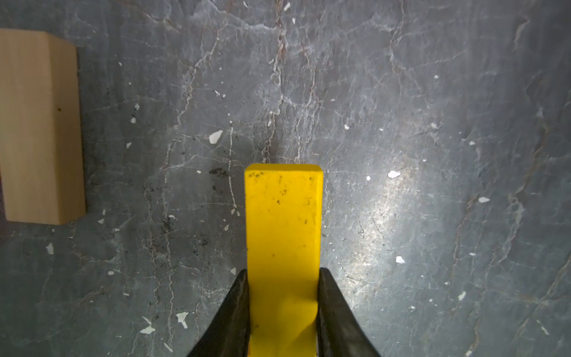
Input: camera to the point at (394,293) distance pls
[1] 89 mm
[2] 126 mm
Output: 2
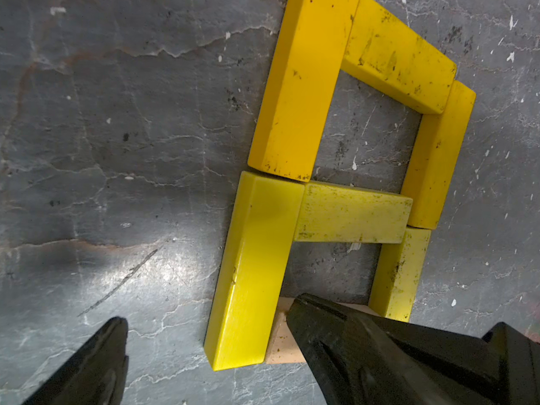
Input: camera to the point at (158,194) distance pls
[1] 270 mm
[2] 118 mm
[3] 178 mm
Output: 2
